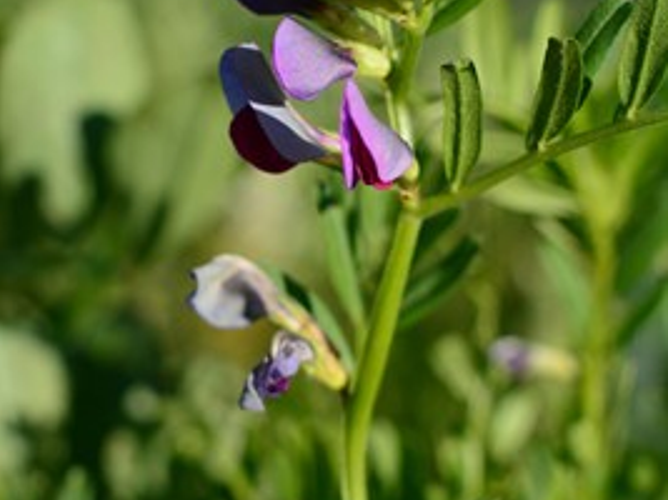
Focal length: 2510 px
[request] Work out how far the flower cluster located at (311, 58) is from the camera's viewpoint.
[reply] It's roughly 26.7 centimeters from the lens.
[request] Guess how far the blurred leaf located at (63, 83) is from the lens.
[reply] About 56.6 centimeters.
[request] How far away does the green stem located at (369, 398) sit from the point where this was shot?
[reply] About 29.3 centimeters from the camera.
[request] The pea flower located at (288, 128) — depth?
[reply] Maybe 27.3 centimeters.
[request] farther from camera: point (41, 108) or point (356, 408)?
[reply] I'd go with point (41, 108).
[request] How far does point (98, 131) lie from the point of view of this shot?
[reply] It's about 56.6 centimeters away.
